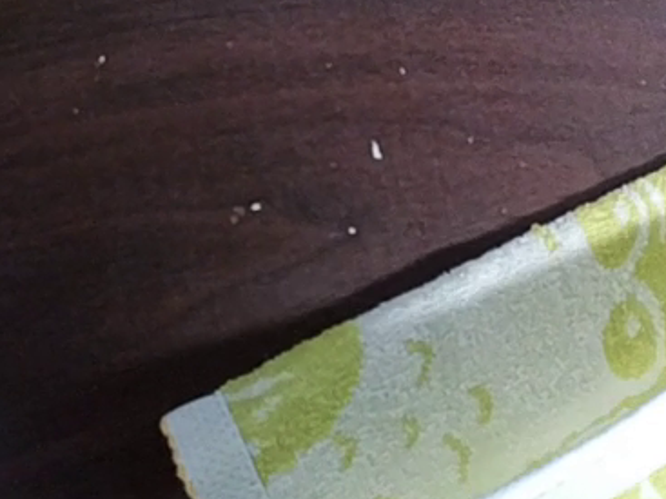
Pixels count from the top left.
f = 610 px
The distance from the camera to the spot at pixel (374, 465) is 14.4 centimetres.
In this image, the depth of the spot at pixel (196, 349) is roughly 13.7 centimetres.
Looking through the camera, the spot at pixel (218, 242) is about 14.0 centimetres away.
